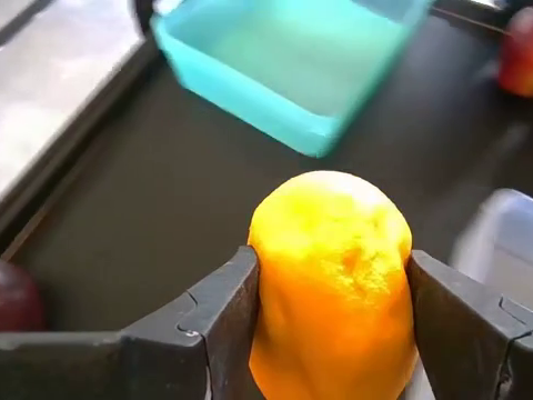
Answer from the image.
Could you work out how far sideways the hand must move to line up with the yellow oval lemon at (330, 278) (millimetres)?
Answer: left 3 millimetres
